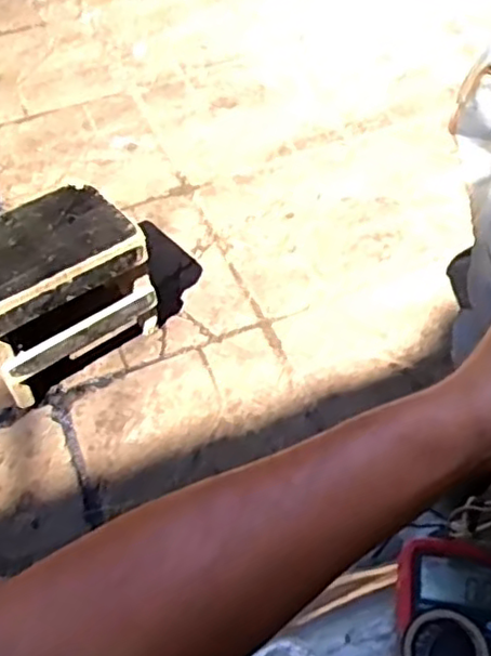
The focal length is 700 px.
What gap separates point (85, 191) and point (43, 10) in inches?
42.55

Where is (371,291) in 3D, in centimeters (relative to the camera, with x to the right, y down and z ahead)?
(25.2, -7.3, 140.8)

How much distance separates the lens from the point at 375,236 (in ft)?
4.840

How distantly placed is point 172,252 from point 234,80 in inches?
24.41

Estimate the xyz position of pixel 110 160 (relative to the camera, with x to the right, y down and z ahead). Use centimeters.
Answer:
(-31.9, -39.5, 163.8)

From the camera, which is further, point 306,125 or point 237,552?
point 306,125

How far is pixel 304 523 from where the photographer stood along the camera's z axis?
31.9cm

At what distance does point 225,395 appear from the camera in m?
1.273

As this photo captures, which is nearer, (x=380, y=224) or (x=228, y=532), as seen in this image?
(x=228, y=532)

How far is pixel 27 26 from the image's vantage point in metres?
1.974

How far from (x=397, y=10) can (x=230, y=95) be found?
1.897 ft

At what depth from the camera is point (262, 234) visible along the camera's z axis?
148.3 cm

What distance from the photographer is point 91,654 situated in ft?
0.936

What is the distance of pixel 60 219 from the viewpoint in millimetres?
1158

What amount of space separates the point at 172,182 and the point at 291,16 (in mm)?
736

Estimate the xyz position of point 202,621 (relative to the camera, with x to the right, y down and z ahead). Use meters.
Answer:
(-0.019, 0.127, 0.301)

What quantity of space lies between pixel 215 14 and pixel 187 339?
1.145m

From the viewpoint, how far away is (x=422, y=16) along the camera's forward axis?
1.913 metres

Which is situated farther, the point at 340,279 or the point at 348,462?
the point at 340,279

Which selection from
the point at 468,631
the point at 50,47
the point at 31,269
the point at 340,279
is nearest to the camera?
the point at 468,631

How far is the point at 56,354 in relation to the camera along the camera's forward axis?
1.189 metres

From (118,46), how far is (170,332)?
1001mm

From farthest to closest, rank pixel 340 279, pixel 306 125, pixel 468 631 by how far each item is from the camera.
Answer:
pixel 306 125
pixel 340 279
pixel 468 631
